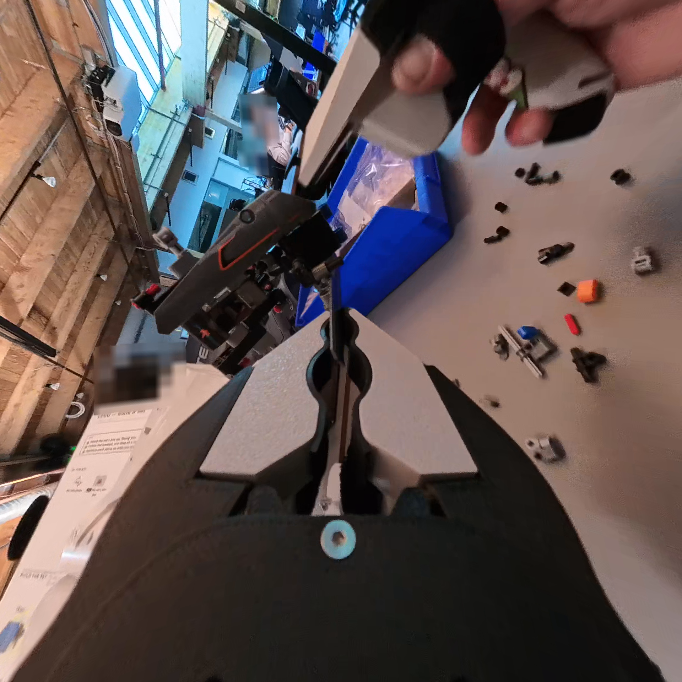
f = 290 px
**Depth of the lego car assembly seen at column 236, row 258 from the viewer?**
The camera is 15.2 cm from the lego car assembly seen at column 236, row 258.

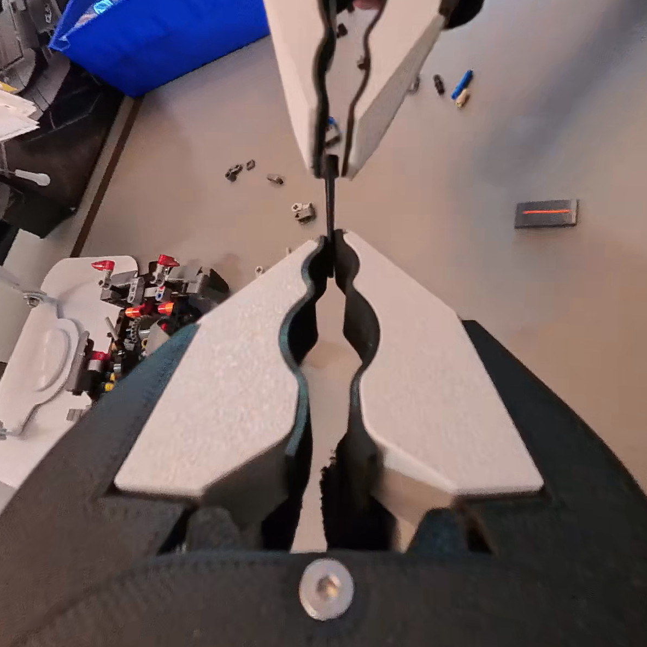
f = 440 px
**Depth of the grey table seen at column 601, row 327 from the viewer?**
The camera is 21.8 cm from the grey table seen at column 601, row 327.

